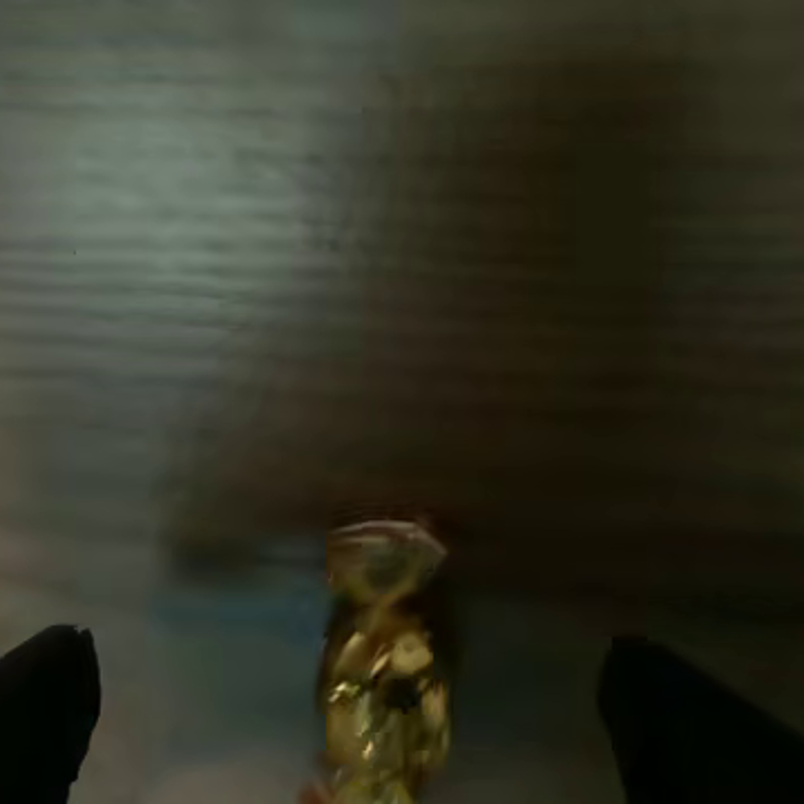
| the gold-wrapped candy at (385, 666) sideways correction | 0.4 cm to the right |
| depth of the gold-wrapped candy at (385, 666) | 11.1 cm |
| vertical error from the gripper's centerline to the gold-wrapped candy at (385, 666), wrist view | 1.3 cm down |
